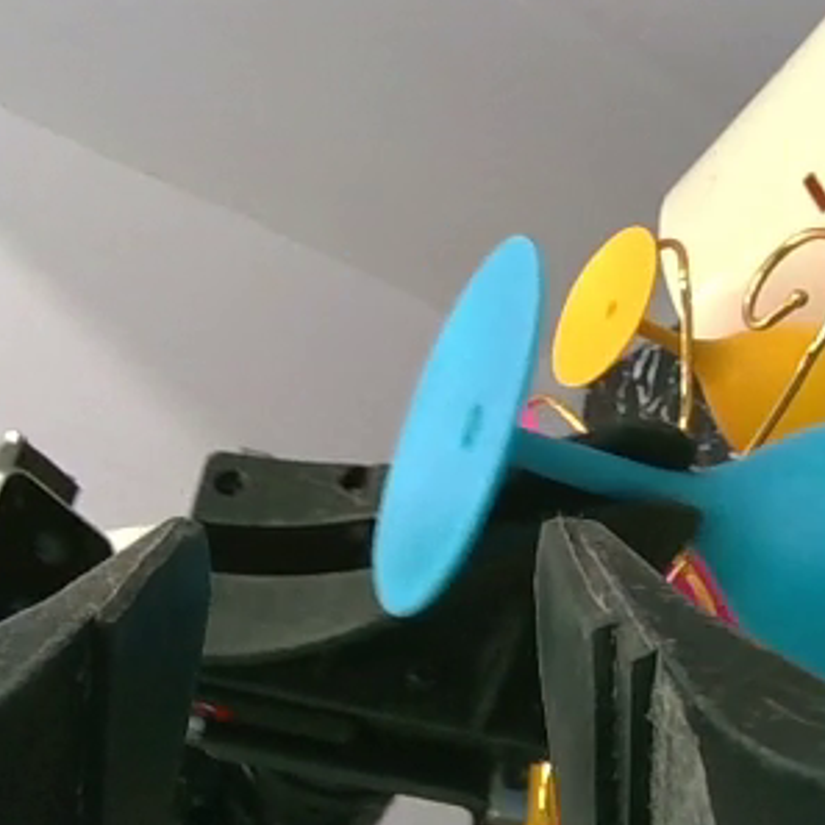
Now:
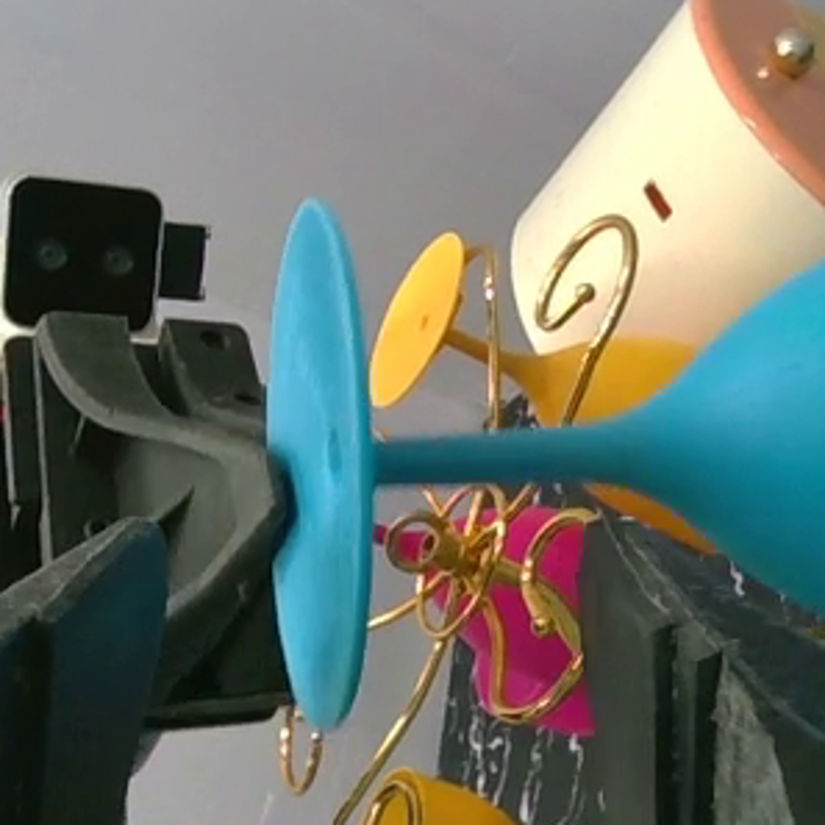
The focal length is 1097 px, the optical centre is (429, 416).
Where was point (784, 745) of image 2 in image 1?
on the gripper
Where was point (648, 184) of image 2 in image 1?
[808, 176]
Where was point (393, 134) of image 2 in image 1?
[519, 104]
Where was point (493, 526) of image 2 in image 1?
hidden
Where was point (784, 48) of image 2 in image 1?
out of view
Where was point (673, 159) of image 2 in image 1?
out of view
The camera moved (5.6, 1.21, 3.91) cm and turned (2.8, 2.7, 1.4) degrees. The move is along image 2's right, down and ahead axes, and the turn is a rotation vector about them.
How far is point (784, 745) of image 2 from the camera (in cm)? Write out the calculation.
Match in image 1: it moves with the camera, so can't triangulate
Depth by eye ≈ 7.6 cm
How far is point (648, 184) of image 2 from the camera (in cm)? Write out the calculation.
Match in image 1: (808, 176)
Lens distortion: small
With the camera's turn undone = (808, 176) rotated by (-2.8, -2.7, -1.4) degrees = (743, 226)
Disparity in x = 743 - 648 = 95 px
Pixels from centre = 743 - 429 = 314 px
Depth = (focal length * move right - pixels from centre * move ahead) / disparity = (1097 * 5.6 - 314 * 3.91) / 95 = (6143.2 - 1227.74) / 95 = 4915.46 / 95 = 51.7 cm
